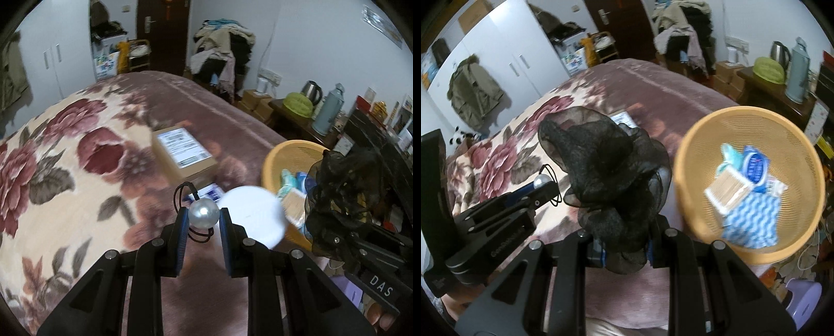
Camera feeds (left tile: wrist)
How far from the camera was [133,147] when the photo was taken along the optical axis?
43.3 centimetres

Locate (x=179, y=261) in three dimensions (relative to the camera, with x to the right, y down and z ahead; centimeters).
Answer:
(-1.4, 4.6, 7.4)

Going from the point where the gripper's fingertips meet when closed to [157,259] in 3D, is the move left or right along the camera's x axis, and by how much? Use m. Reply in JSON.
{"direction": "left", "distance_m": 0.024}

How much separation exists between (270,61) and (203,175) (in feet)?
5.121

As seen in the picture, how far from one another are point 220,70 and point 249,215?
5.037 ft

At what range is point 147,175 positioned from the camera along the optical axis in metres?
0.383

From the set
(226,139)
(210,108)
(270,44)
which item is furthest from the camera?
(270,44)

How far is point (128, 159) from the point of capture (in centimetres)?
40.4

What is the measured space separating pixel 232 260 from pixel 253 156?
39.7 cm

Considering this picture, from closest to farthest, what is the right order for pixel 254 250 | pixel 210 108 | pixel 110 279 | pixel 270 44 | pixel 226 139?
1. pixel 110 279
2. pixel 254 250
3. pixel 226 139
4. pixel 210 108
5. pixel 270 44

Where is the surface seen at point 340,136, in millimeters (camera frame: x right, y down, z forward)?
(1045, -280, 886)

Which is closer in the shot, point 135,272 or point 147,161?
point 135,272

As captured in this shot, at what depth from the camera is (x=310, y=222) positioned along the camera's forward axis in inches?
4.11

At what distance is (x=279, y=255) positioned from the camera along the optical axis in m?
0.070

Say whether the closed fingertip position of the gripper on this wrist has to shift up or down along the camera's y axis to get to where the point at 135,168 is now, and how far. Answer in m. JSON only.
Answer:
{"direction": "up", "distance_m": 0.045}

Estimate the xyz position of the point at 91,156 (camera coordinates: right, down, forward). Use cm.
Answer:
(-34.8, -5.0, 39.1)

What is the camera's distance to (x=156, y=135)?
1.242 ft

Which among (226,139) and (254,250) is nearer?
(254,250)

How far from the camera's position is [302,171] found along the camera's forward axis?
0.371 m

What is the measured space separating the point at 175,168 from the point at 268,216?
20.1 centimetres

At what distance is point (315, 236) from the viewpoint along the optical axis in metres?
0.097

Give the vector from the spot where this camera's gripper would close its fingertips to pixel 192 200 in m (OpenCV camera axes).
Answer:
(-0.027, 0.025, 0.202)

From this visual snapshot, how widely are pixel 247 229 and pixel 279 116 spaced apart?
3.752ft

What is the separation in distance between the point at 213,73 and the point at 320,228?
1610mm

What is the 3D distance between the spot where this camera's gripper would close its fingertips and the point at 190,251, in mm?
187

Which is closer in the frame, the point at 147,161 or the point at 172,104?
the point at 147,161

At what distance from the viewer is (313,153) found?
34.7 centimetres
